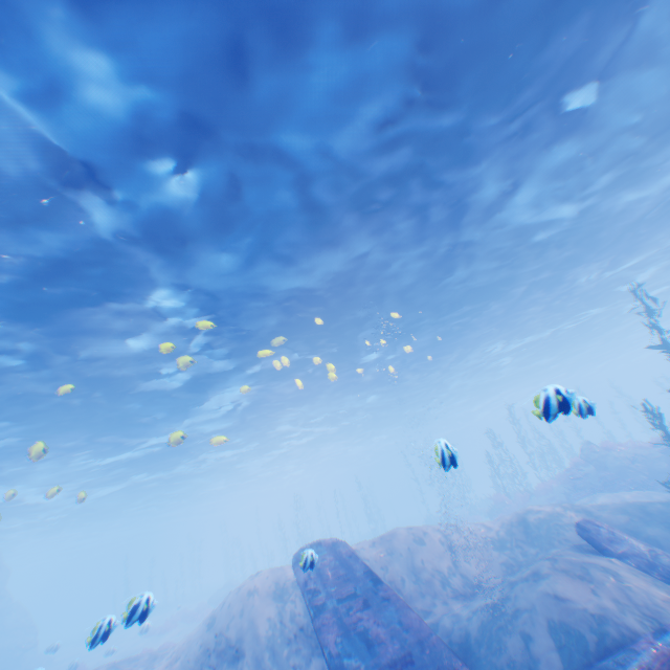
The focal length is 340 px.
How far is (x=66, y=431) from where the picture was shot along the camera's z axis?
63.0ft

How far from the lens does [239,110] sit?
7465 millimetres

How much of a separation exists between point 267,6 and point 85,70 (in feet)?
11.6

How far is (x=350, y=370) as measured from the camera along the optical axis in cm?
2384

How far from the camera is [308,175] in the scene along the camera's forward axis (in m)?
9.38

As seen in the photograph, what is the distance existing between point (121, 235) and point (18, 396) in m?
11.1

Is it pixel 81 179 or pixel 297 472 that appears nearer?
pixel 81 179

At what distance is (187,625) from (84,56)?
36068 millimetres

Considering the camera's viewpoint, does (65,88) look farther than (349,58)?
No

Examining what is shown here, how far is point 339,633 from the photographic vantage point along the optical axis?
25.1 feet

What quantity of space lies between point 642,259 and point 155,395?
31.0 m

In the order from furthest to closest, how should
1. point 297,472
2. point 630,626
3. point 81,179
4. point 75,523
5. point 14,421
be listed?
1. point 297,472
2. point 75,523
3. point 14,421
4. point 81,179
5. point 630,626

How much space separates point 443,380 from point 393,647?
28.9 m

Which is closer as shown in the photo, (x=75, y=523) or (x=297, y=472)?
(x=75, y=523)

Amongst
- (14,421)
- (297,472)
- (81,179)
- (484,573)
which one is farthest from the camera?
(297,472)

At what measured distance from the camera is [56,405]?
16.3 m

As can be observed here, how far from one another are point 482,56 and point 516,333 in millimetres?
23742

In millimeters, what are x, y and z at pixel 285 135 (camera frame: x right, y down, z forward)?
(-1222, -4902, 8234)

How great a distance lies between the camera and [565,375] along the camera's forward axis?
182ft

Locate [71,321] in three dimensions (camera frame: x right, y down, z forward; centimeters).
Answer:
(-917, -46, 1167)

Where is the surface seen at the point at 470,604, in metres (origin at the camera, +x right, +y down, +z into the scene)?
(3.43, 6.83, 8.48)

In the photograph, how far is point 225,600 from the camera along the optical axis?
11883mm

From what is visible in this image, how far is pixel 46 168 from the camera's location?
7.35 meters
